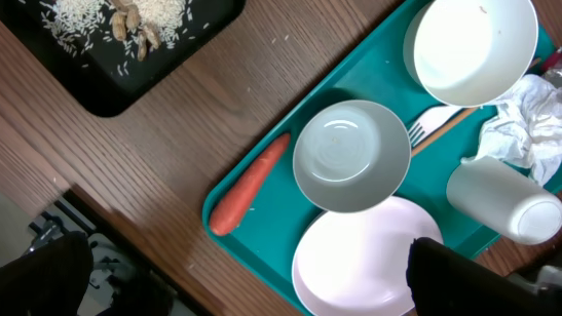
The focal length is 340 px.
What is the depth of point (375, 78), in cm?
36.0
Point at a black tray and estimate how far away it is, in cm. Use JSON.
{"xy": [104, 90], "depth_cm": 34.4}
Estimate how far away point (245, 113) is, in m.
0.363
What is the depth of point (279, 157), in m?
0.365
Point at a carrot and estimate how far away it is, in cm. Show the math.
Pixel: (230, 209)
Opposite edges: (214, 233), (288, 134)
Apparent size = √((288 − 214)² + (233 − 134)²) = 124 px
Actual size ≈ 13.4 cm
Distance = focal length × actual size ÷ apparent size = 340 × 13.4 ÷ 124 = 36.7 cm
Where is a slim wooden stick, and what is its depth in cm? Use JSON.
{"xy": [462, 115], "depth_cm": 37.2}
